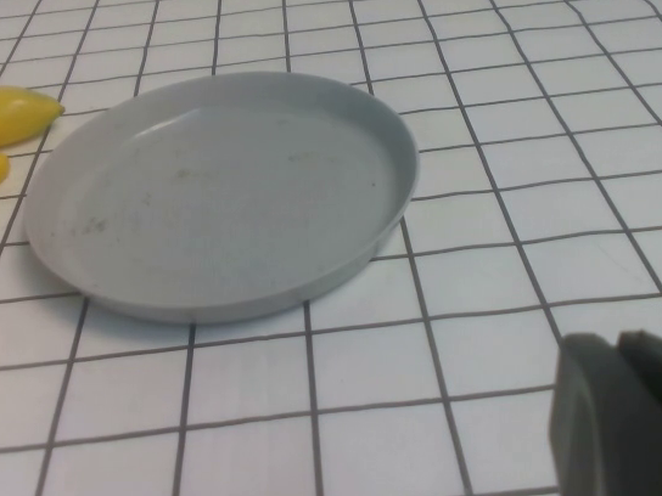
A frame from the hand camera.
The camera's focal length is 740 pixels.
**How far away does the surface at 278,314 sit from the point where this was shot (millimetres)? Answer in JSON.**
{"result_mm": 308}

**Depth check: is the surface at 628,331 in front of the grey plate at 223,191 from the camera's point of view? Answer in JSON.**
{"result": true}

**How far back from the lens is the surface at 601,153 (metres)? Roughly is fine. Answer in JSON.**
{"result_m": 0.38}

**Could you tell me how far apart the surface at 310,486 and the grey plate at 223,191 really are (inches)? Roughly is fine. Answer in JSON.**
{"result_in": 7}

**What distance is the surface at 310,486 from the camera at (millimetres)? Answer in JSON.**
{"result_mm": 247}

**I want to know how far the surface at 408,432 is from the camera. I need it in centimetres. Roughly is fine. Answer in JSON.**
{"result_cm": 26}

